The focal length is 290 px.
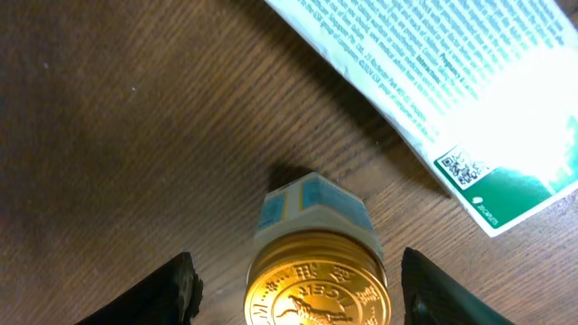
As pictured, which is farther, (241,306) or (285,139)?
(241,306)

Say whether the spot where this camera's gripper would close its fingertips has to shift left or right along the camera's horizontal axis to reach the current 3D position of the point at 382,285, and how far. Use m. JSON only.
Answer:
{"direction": "right", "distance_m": 0.024}

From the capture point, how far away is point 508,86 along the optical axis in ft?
0.250

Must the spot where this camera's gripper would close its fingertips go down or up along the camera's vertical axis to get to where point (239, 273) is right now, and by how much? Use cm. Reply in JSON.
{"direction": "down", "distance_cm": 1.8}

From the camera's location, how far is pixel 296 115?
112 millimetres

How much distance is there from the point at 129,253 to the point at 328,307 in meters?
0.105

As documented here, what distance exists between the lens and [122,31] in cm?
10.6

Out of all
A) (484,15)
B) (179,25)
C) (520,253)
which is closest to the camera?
(484,15)

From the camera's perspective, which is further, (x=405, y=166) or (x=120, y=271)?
(x=120, y=271)

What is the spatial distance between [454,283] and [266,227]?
5.2cm

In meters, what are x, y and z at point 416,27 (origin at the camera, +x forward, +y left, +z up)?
(0.073, -0.033, 0.034)

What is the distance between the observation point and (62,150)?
0.400 feet

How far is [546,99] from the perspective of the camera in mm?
77

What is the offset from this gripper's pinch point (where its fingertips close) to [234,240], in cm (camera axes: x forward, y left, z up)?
(3.7, 2.3, -0.1)

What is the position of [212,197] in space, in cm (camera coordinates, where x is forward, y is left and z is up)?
(12.5, 3.2, -1.5)

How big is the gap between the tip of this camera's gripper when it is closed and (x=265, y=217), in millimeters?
18

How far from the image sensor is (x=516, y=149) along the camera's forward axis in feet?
0.270

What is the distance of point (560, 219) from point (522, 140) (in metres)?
0.069

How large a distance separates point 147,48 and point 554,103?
129mm

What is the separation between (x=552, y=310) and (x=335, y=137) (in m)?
0.133

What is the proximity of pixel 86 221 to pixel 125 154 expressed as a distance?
4.1 cm

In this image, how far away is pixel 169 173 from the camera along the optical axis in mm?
123

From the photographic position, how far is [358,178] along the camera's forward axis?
11.9cm

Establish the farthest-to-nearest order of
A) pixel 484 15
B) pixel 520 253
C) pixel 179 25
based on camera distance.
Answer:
pixel 520 253 → pixel 179 25 → pixel 484 15

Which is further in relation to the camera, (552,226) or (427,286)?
(552,226)

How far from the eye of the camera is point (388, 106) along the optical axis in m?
0.080

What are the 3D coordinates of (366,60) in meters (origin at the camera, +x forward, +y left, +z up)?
(0.077, -0.021, 0.026)
